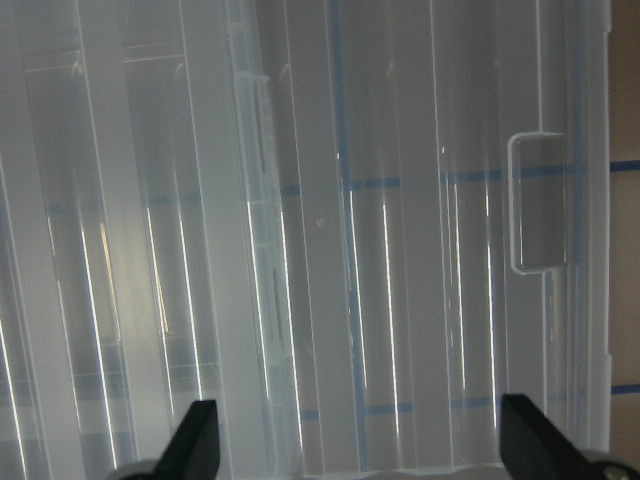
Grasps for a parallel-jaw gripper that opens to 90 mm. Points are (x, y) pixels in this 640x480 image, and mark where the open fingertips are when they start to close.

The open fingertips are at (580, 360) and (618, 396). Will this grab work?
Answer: Yes

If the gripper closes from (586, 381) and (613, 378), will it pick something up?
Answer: Yes

